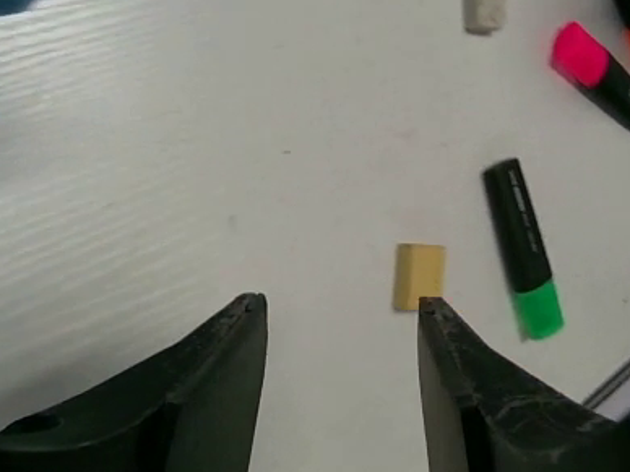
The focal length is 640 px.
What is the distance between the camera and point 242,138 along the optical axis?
0.268 m

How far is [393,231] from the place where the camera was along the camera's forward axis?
0.314 m

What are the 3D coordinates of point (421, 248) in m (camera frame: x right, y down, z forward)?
(0.052, 0.006, 0.311)

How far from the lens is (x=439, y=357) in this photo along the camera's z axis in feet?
0.333

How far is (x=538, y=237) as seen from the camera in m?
0.351

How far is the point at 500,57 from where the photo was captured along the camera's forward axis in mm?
347

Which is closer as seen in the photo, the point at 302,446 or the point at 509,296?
the point at 302,446

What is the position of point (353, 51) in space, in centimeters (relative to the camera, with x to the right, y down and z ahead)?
(1.8, -8.5, 29.4)

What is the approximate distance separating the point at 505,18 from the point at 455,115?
2.36 inches

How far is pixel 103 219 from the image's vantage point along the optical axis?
9.46 inches

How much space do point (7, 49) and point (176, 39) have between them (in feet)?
0.195

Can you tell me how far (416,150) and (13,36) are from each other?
0.182m

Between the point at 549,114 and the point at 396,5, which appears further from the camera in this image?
the point at 549,114

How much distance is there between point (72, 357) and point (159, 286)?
0.132 feet

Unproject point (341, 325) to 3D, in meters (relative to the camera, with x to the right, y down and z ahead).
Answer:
(0.013, 0.042, 0.300)

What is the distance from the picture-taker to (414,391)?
0.327 m

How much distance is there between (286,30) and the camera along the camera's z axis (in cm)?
27.6

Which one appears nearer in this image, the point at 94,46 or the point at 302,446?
the point at 94,46

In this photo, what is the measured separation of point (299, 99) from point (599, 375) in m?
0.286

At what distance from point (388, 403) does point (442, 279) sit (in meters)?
0.068

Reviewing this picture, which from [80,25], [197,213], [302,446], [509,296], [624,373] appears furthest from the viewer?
[624,373]

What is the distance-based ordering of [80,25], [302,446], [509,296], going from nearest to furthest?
[80,25]
[302,446]
[509,296]

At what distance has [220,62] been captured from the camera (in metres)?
0.260
